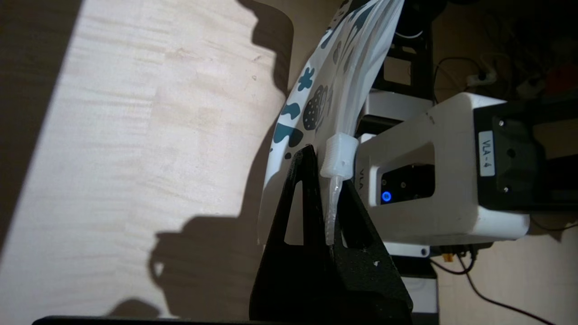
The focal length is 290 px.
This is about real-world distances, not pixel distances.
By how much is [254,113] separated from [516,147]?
0.237 metres

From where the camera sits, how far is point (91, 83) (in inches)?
10.15

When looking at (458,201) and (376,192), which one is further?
(376,192)

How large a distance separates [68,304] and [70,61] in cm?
20.2

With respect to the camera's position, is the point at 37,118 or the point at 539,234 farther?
the point at 539,234

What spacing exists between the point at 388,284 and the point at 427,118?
30.2cm

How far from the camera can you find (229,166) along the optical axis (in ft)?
0.919

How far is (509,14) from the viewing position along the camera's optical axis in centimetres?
154.6

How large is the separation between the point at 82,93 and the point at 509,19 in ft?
6.523

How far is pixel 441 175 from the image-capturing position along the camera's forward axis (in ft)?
0.966

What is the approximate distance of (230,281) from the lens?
26.1 cm

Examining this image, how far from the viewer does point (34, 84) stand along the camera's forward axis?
245 millimetres

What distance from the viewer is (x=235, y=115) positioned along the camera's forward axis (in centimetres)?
29.1

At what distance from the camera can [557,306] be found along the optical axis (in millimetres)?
1359

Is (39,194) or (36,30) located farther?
(36,30)

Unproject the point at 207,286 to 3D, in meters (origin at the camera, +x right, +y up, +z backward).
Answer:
(-0.071, -0.104, -0.254)

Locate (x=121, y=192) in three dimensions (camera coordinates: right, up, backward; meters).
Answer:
(-0.143, -0.021, -0.248)

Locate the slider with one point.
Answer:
[338, 155]
